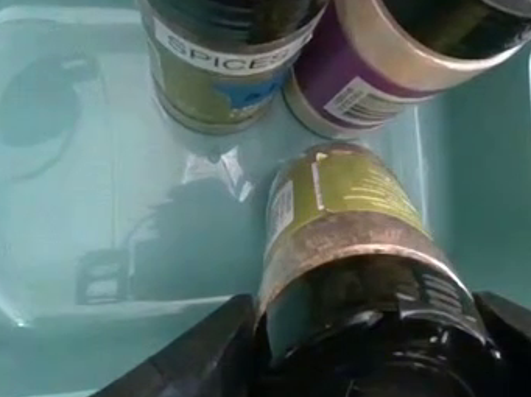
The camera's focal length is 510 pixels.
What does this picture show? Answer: A dark gripper is around a black-lidded spice jar in a pale teal plastic bin, with two more jars nearby.
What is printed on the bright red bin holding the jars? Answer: The bin is pale teal, not red.
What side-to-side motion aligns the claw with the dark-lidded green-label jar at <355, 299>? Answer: Left by 0.003 metres
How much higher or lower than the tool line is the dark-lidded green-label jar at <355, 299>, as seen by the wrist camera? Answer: Up by 0.019 metres
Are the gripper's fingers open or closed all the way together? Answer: Open, around a jar
